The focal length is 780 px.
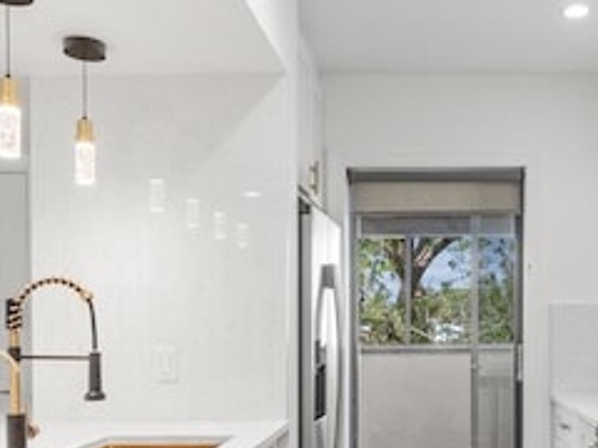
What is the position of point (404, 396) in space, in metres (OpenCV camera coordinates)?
(0.79, 1.28, 5.55)

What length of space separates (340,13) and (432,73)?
87 cm

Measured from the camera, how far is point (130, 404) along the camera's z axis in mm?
2926

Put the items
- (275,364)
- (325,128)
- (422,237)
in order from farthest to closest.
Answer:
(422,237) → (325,128) → (275,364)

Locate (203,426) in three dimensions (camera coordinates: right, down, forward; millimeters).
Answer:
(-320, 712, 2724)

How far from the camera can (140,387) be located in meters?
2.93

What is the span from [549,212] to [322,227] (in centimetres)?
134

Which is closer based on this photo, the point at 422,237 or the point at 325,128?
the point at 325,128

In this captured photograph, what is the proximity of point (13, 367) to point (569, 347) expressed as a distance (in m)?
2.64

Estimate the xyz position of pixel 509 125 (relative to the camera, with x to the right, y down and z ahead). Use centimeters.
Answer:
(111, -51, 398)

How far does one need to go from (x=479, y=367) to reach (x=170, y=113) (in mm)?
2432

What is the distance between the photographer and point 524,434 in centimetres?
377

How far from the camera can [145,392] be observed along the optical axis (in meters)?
2.92

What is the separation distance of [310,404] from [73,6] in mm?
1556

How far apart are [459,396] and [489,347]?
1.08 meters

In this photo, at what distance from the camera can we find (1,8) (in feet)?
8.23

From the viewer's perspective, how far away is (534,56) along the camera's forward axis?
147 inches

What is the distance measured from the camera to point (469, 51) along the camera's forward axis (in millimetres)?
3713

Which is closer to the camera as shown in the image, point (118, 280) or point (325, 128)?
point (118, 280)

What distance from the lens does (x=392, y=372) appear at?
555 centimetres

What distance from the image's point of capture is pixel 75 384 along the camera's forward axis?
2.98 metres

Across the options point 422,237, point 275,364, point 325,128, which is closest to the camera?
point 275,364

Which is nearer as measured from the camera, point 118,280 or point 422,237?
point 118,280
